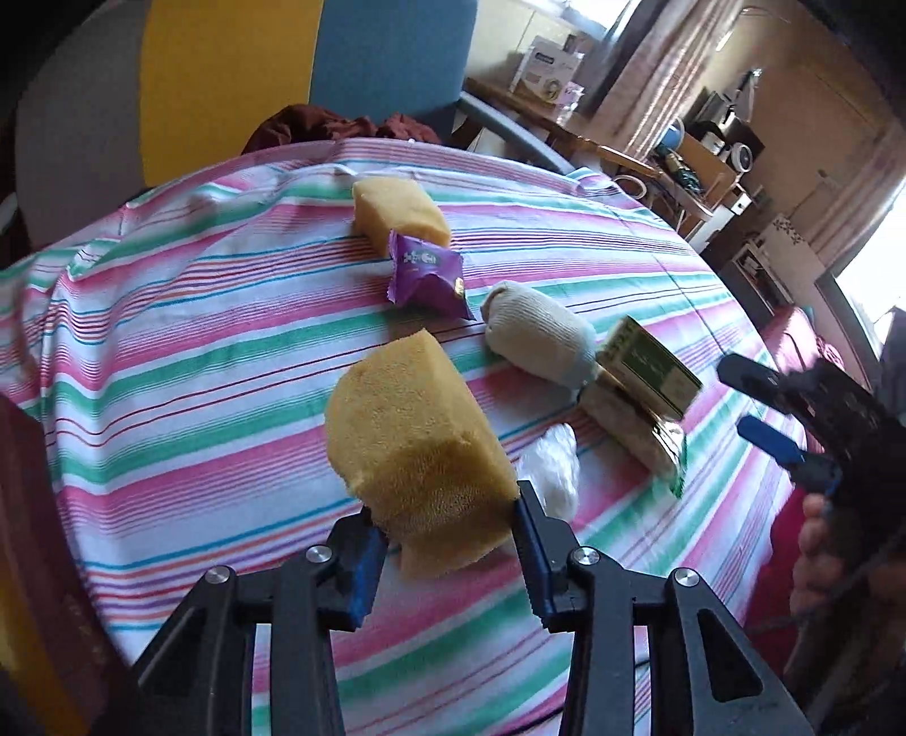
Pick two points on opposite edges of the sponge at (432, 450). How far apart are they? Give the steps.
Actual size ≈ 4.2 cm
Endpoints: (358, 499), (485, 416)
Size in the image = √((485 - 358)² + (499 - 416)²) = 152 px
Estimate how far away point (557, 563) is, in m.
0.072
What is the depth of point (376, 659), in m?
0.120
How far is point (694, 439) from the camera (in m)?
0.256
